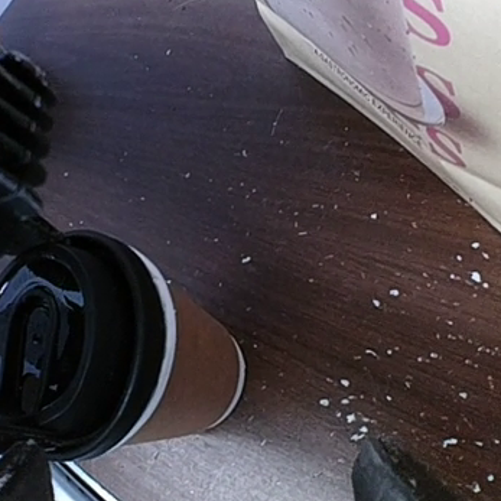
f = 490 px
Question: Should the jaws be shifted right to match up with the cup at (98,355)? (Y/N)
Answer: N

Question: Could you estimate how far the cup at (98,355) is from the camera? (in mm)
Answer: 144 millimetres

